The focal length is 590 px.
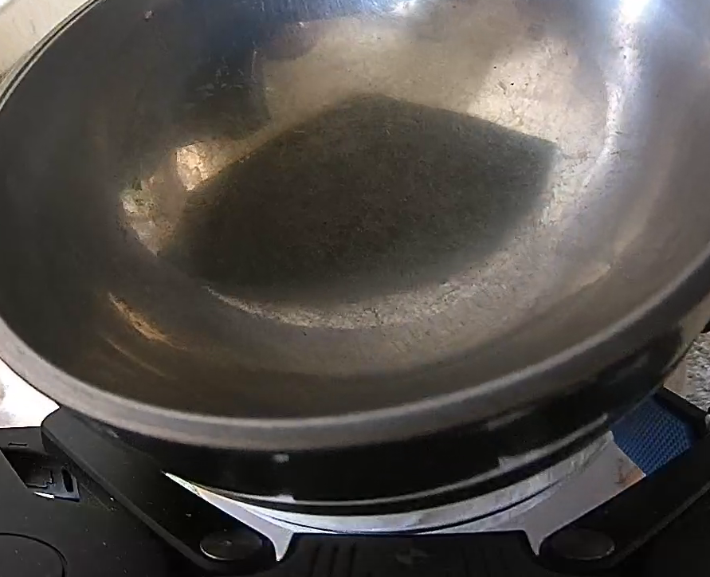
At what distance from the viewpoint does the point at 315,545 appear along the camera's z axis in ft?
0.209

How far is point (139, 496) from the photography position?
0.238 feet

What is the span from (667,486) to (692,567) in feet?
0.060

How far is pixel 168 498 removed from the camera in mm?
73

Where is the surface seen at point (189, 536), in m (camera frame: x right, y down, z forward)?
(-0.020, 0.030, 0.066)

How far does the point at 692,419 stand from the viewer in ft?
0.293

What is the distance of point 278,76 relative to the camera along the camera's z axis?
148mm

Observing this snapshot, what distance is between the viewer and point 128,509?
7.1cm

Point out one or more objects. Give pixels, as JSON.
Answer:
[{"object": "steel bowl", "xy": [364, 186]}]

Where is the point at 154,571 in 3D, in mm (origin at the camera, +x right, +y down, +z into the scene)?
(-23, 32, 60)

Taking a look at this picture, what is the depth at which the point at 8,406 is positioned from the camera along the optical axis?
21.3cm

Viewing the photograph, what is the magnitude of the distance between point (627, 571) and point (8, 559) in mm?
71

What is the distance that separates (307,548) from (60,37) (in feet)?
0.377

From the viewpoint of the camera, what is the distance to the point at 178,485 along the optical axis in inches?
3.00

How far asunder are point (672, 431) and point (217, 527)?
7.6 cm
